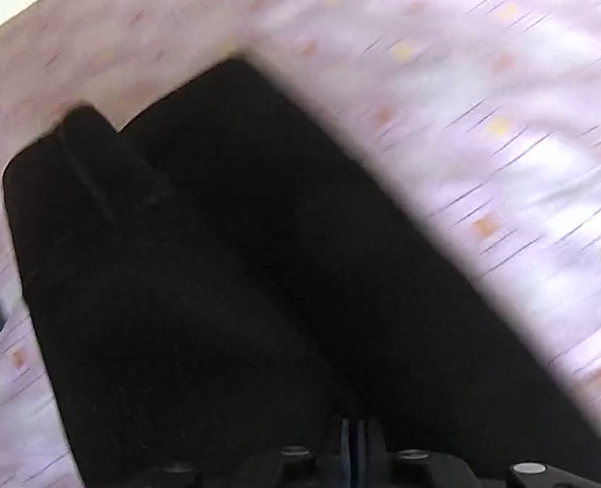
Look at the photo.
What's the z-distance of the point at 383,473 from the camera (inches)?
3.8
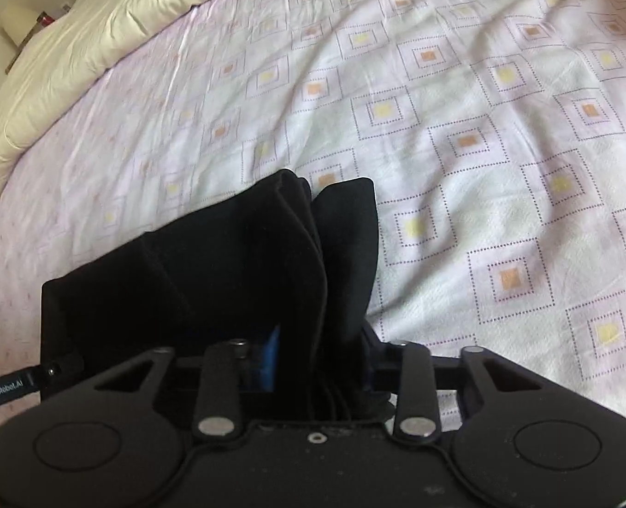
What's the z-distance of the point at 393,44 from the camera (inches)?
8.8
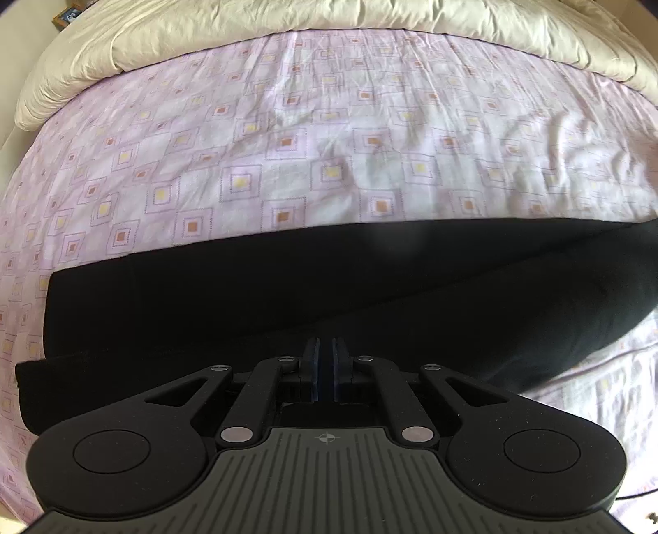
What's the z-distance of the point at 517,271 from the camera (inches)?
9.1
